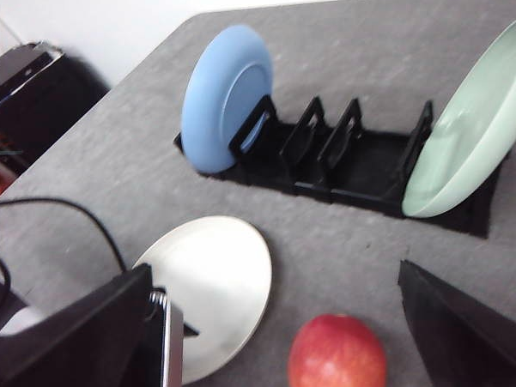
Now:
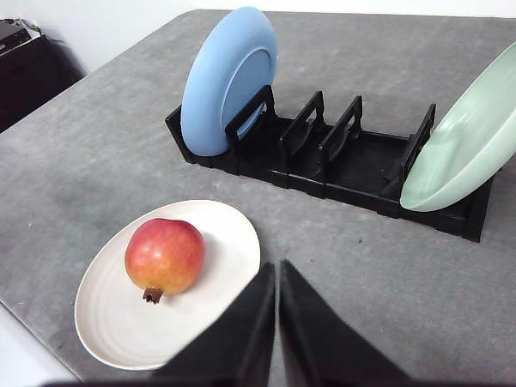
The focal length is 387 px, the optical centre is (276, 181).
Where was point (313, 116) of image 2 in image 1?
[314, 120]
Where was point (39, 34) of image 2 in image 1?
[60, 55]
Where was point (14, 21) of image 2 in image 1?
[36, 45]
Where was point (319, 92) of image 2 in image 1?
[316, 98]
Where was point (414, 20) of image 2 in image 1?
out of view
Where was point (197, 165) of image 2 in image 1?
[210, 178]
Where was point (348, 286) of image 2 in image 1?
[357, 292]
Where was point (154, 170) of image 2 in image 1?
[172, 187]
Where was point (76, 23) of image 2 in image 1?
[92, 39]
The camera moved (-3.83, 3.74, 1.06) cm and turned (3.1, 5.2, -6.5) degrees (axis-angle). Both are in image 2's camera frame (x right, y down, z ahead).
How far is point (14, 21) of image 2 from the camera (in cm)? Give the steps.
Same point in image 1: (36, 45)
Lens distortion: small
Corrected for the turn = (36, 45) rotated by (-3.1, -5.2, 6.5) degrees = (7, 31)
Shift in y = 31 - 21 = 10 px
Pixels from centre = 31 - 181 = -150 px
Depth = (focal length · move down - pixels from centre · move ahead) / shift = (387 · 3.74 - (-150) · 1.06) / 10 = (1447.38 - (-159)) / 10 = 1606.38 / 10 = 160.6 cm
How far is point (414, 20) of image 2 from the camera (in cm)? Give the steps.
Same point in image 1: out of view, so can't triangulate
Depth ≈ 73.5 cm
